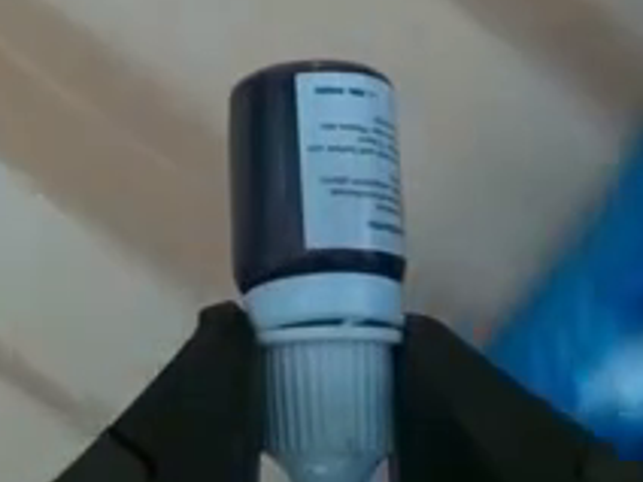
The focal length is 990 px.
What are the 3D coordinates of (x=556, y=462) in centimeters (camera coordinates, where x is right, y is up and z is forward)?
(1.7, -1.6, 7.3)

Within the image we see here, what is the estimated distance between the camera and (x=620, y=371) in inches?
8.98

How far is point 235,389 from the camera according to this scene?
0.084 meters

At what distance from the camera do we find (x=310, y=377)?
0.095 meters

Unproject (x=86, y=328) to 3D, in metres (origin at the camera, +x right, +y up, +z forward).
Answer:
(-0.057, -0.021, 0.233)

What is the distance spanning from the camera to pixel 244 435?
7.7 cm

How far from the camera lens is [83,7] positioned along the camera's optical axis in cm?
21.3

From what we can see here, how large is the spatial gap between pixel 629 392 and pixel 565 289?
0.095ft

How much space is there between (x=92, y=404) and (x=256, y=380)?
0.155 metres

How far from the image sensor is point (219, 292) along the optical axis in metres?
0.234

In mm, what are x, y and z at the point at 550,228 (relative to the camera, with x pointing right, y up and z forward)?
(53, 3, 237)

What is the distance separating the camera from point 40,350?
23.4 cm

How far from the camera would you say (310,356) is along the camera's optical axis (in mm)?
96

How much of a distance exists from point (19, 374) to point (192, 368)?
16.0cm

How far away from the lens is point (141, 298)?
23.3cm

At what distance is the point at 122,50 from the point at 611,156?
0.376 ft
